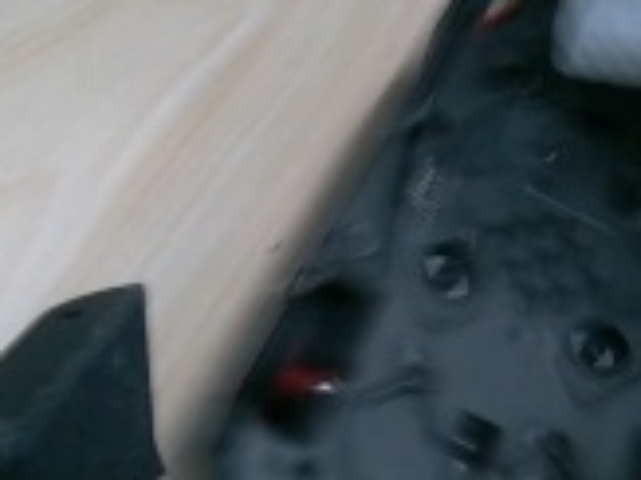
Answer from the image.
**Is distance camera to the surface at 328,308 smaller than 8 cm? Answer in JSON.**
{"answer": false}

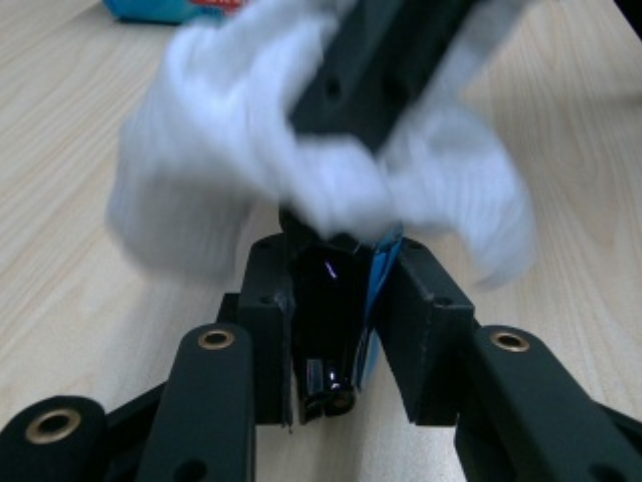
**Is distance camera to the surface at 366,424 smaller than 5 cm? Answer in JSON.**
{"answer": false}

